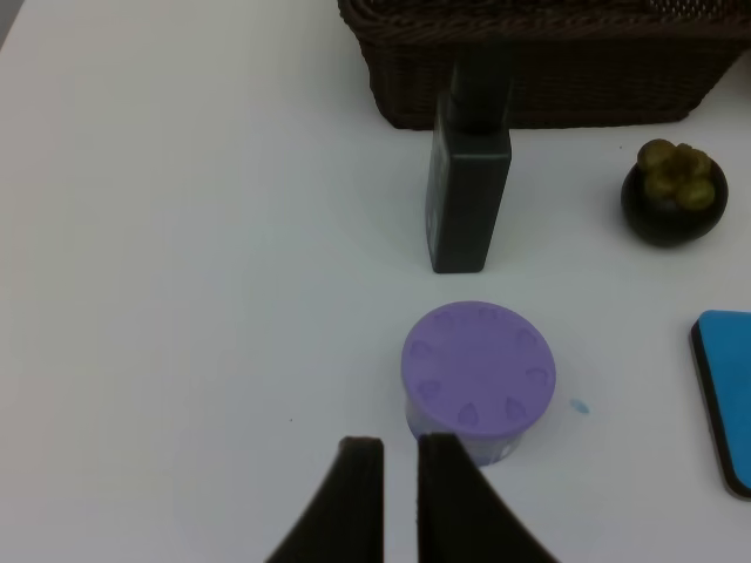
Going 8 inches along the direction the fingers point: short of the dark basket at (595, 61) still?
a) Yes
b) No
a)
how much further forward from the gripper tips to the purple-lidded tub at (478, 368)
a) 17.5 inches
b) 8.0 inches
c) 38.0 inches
b)
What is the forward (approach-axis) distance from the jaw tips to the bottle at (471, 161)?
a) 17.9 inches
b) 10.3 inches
b)
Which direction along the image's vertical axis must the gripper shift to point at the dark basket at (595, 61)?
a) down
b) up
b)
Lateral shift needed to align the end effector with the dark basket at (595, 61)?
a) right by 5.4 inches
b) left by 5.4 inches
a)
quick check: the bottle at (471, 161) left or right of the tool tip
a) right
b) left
a)
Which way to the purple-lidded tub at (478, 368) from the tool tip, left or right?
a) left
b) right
b)
